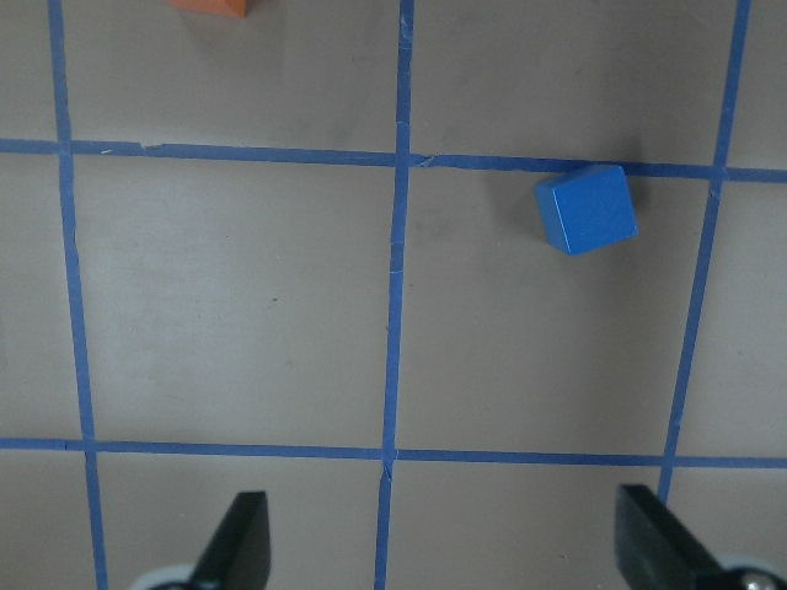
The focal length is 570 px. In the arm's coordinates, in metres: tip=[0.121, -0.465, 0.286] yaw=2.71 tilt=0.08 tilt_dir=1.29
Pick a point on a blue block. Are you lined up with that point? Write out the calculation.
Blue block: at (585, 208)
Going straight down, the gripper lands at: (407, 304)
Offset right in the picture ≈ 0.120 m
Offset up in the picture ≈ 0.075 m
Picture right, in the arm's axes = (cos(yaw), sin(yaw)) = (cos(2.71), sin(2.71)) = (-0.908, 0.418)
Picture up, in the arm's axes = (-sin(yaw), cos(yaw)) = (-0.418, -0.908)
Move = offset right × picture right + offset up × picture up = 0.120 × (-0.908, 0.418) + 0.075 × (-0.418, -0.908) = (-0.140, -0.018) m
Target = tip + move = (0.121, -0.465) + (-0.140, -0.018) = (-0.019, -0.483) m
Distance to move = √((-0.140)² + (-0.018)²) = 0.141 m
Lined up (within 0.02 m)? 0.141 ≥ 0.02, so no
